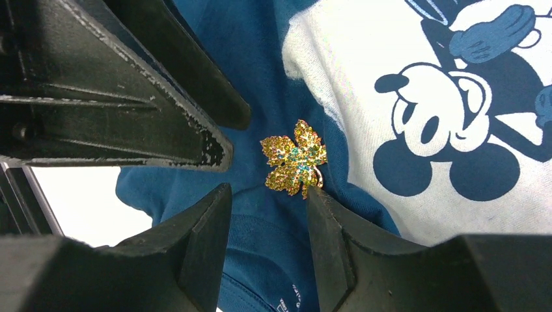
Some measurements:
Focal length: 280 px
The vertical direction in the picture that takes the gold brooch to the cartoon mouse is up.
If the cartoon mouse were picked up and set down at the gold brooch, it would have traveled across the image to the left.
